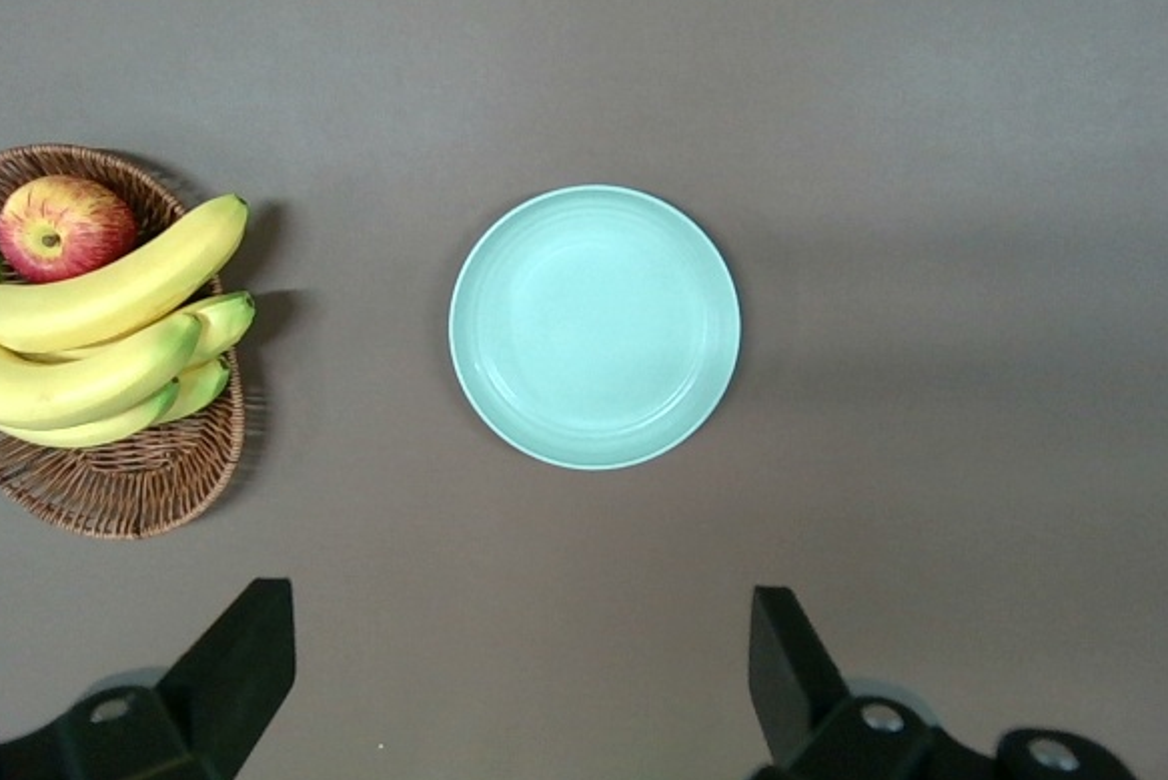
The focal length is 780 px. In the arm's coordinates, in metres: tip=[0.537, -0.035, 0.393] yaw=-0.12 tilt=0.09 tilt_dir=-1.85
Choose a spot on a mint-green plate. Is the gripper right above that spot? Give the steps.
Mint-green plate: at (596, 311)
Going straight down, the gripper lands at: (566, 326)
Gap right in the picture ≈ 0.021 m
Gap up in the picture ≈ 0.011 m
Picture right, in the arm's axes = (cos(yaw), sin(yaw)) = (cos(-0.12), sin(-0.12)) = (0.993, -0.120)
Picture up, in the arm's axes = (-sin(yaw), cos(yaw)) = (0.120, 0.993)
Move = gap right * picture right + gap up * picture up = 0.021 * (0.993, -0.120) + 0.011 * (0.120, 0.993) = (0.022, 0.008) m
New position = tip + move = (0.537, -0.035) + (0.022, 0.008) = (0.559, -0.027) m
Length of the move = sqrt(0.022^2 + 0.008^2) = 0.023 m
Lined up (within 0.02 m)? 0.023 >= 0.02, so no
